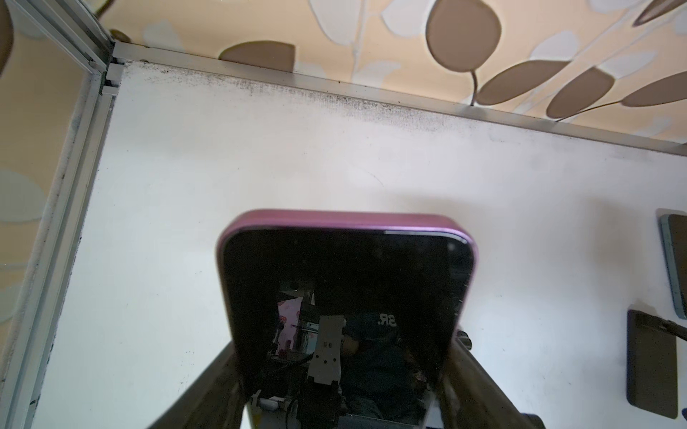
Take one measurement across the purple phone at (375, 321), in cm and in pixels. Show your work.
True size ≈ 7.1 cm
Opposite edges: (228, 317), (456, 324)
Size in pixels = √((456 - 228)² + (324 - 317)²) = 228 px
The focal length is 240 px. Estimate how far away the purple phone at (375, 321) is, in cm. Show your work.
Distance = focal length × true size / size in pixels = 240 × 7.1 / 228 = 7.5 cm
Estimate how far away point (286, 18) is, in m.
0.26
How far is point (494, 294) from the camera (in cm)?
30.4
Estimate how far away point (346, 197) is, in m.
0.29
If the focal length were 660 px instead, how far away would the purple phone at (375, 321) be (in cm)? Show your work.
Distance = focal length × true size / size in pixels = 660 × 7.1 / 228 = 20.6 cm
